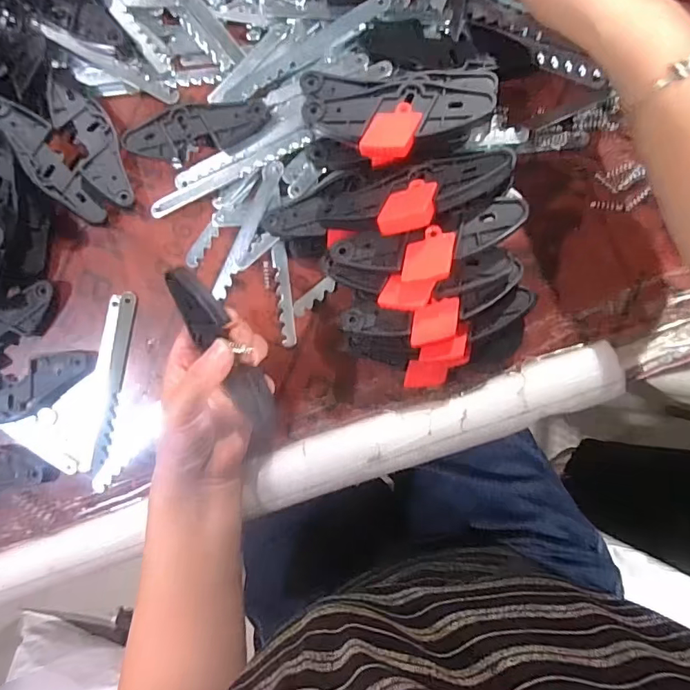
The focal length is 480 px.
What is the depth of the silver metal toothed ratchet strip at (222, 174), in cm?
38.7
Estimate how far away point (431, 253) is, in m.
0.309
